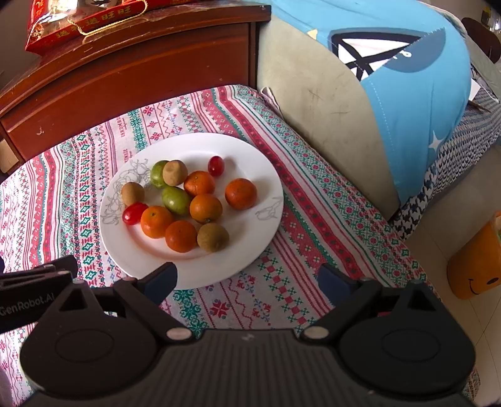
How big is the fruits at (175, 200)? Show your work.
Physical size ≈ 2.6 cm
Opposite edges: (173, 213), (178, 187)
Size in pixels = √((178 − 173)² + (213 − 187)²) = 26 px
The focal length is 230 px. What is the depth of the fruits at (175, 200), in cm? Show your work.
Distance = focal length × physical size ÷ size in pixels = 230 × 2.6 ÷ 26 = 23.0 cm
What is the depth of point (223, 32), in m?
0.28
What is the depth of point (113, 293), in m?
0.08
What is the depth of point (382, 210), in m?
0.27
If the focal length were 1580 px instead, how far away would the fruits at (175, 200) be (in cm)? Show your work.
Distance = focal length × physical size ÷ size in pixels = 1580 × 2.6 ÷ 26 = 158.0 cm
